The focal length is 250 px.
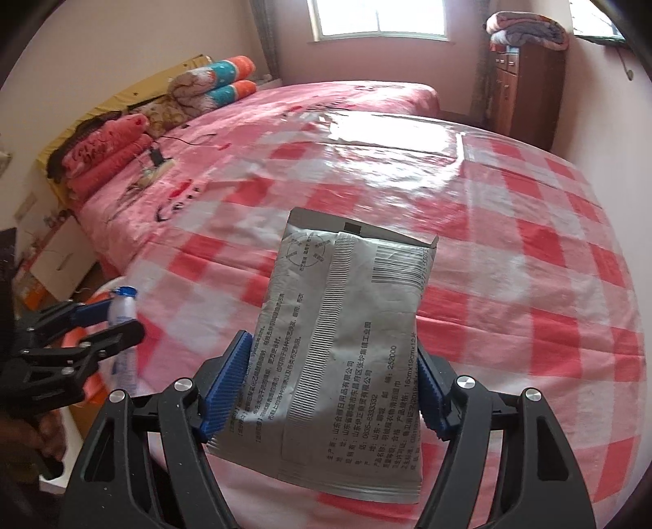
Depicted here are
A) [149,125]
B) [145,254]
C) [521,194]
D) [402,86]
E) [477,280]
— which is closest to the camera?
[477,280]

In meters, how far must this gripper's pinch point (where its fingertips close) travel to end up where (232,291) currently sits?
0.110

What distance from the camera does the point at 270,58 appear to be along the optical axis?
2.086 m

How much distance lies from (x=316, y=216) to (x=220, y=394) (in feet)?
0.358

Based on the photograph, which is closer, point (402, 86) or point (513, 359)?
point (513, 359)

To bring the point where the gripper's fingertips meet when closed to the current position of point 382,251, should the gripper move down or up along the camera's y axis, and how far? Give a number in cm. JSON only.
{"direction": "up", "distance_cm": 4.5}

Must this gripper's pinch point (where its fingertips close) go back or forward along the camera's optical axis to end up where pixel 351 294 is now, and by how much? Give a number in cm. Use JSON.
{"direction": "back", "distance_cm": 2.0}

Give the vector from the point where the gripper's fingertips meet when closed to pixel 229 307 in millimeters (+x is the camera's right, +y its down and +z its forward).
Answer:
(-82, -6, 62)

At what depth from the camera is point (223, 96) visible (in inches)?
58.23

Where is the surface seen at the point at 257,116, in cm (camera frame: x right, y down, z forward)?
(-31.7, -68.5, 94.2)

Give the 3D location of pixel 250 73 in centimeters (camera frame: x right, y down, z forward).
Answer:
(-68.5, -171.2, 161.3)

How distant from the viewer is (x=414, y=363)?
8.8cm

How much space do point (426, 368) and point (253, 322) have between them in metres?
0.133

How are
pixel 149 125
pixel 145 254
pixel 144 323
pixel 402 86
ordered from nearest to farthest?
pixel 144 323 → pixel 145 254 → pixel 402 86 → pixel 149 125

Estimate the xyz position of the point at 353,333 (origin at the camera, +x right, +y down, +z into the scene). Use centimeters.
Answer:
(1.0, 2.6, 9.9)

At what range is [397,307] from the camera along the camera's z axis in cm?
10.0

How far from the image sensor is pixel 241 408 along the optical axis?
9.1 centimetres

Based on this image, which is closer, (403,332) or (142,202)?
(403,332)

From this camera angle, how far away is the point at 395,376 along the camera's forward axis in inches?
3.41

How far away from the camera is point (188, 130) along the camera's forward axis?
114.3 centimetres

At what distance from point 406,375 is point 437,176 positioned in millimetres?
253

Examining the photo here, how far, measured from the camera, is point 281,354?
10.2 centimetres

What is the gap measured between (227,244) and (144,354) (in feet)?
0.451

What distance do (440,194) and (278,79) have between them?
9.451ft

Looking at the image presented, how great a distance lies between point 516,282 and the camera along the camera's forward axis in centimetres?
16.4

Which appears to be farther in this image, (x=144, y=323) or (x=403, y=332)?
(x=144, y=323)

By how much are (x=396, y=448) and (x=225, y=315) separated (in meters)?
0.159
